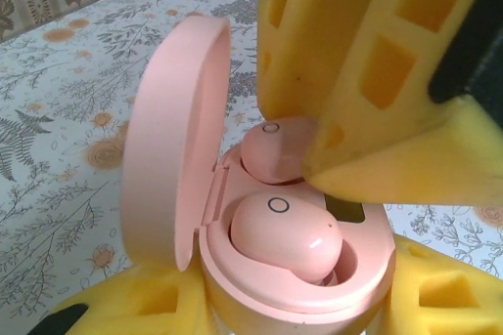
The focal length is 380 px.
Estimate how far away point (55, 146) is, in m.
0.392
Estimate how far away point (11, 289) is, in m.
0.282
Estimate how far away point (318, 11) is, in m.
0.089
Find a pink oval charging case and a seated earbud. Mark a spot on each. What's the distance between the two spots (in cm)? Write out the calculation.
Pink oval charging case: at (180, 186), depth: about 5.3 cm
Seated earbud: at (280, 230), depth: about 6.8 cm
Gap across the image: about 1.7 cm
Depth gap = 6.8 - 5.3 = 1.5 cm
Straight-line distance = sqrt(gap across the image^2 + depth gap^2) = sqrt(1.7^2 + 1.5^2) = 2.3 cm
